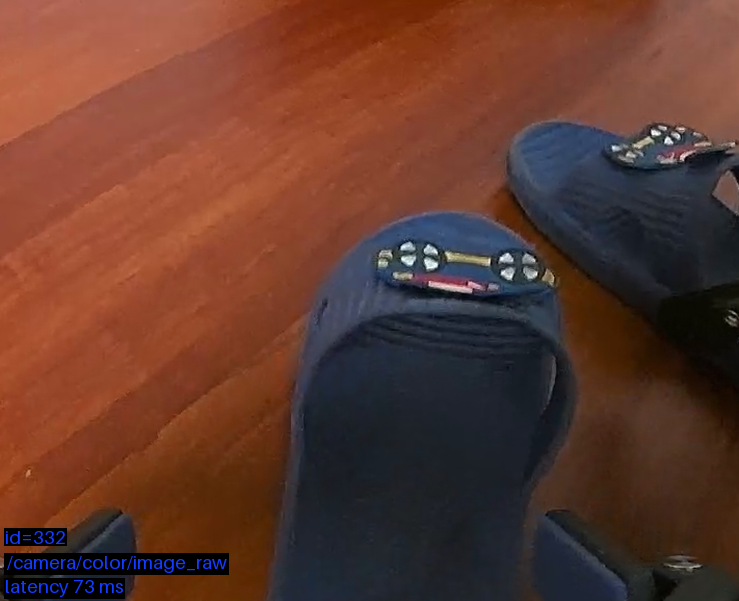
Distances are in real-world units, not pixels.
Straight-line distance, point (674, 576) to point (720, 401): 0.205 m.
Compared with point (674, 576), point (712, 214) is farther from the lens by 0.186 m.
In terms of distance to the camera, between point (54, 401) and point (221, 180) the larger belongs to point (221, 180).
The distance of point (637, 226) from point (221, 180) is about 0.171 m.
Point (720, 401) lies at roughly 0.282 m from the camera.
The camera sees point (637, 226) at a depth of 0.287 m.
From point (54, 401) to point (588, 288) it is 0.209 m.
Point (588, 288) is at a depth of 0.310 m.
